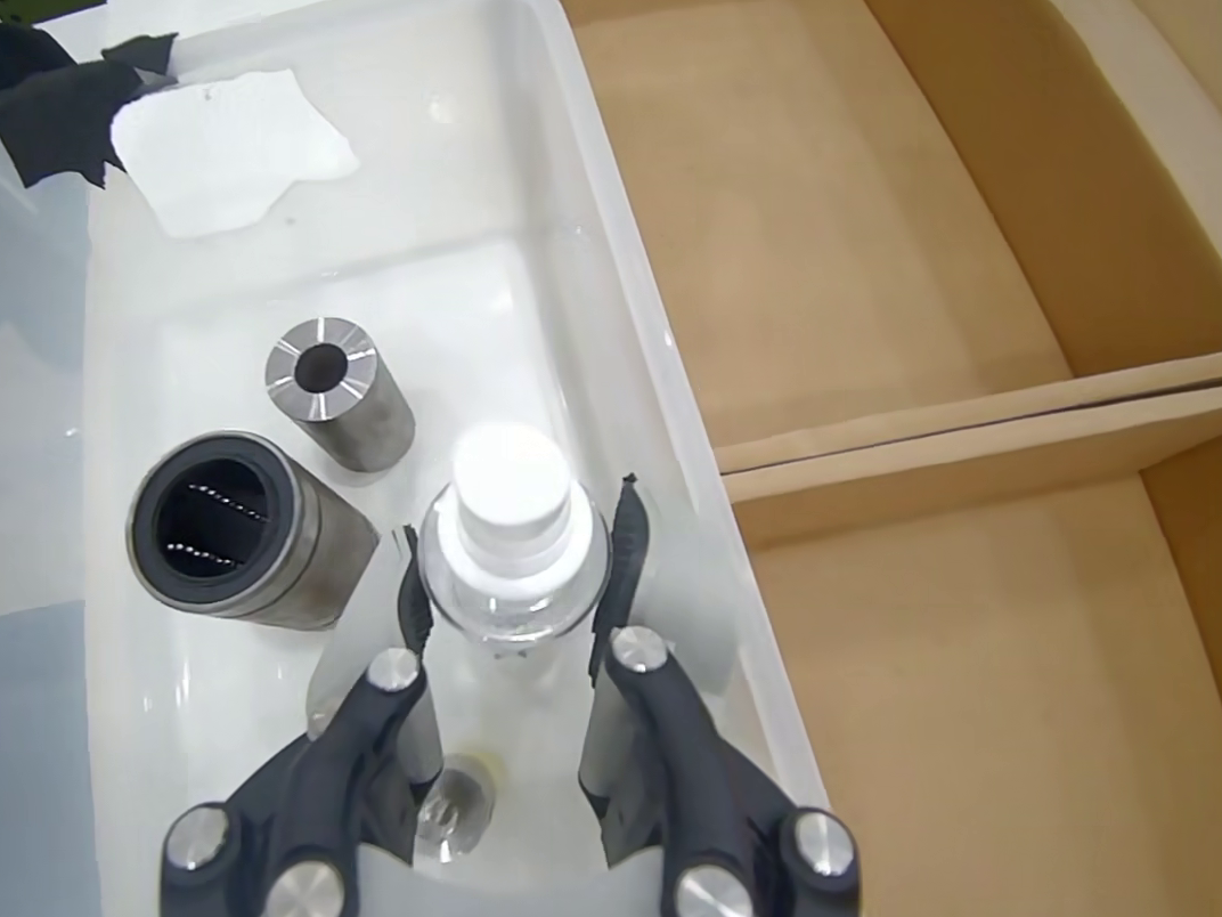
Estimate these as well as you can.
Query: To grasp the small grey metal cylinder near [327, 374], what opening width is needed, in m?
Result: 0.034 metres
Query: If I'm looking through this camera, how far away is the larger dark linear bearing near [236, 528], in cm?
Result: 17.8 centimetres
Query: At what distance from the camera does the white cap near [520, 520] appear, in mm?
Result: 86 millimetres
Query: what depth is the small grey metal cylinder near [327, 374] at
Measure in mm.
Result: 181 millimetres
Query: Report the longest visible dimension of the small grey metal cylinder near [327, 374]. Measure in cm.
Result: 5.8 centimetres
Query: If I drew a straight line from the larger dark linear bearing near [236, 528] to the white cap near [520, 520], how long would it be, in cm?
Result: 13.2 centimetres
